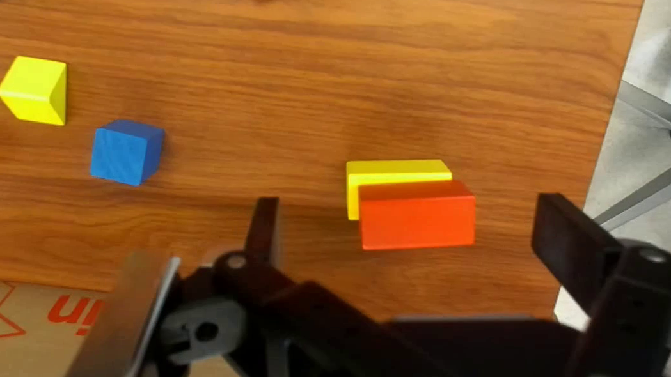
In the picture, if the orange block at (416, 215) slid a little to the right, would the sideways gap between the orange block at (416, 215) and the yellow block at (32, 85) widen?
[A] no
[B] yes
Answer: [B]
Sweeping the gripper from the image's right edge toward its left edge, which object does it meet first, the orange block at (416, 215) or the yellow block at (32, 85)?
[A] the orange block
[B] the yellow block
Answer: [A]
